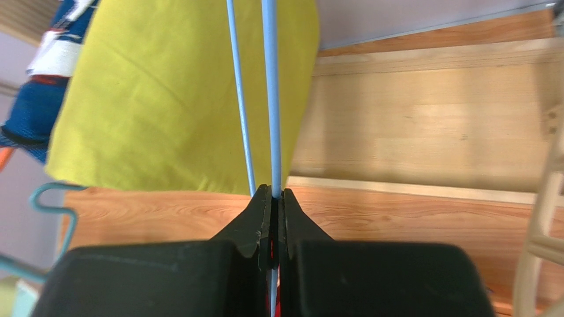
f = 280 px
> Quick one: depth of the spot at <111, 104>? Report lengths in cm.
18.7 centimetres.
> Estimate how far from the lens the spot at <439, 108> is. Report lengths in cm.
48.3 centimetres.
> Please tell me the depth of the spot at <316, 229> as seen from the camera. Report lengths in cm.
8.5 centimetres.
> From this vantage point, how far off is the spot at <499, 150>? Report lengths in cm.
44.4 centimetres.
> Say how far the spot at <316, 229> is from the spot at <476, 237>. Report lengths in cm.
47.9 centimetres.
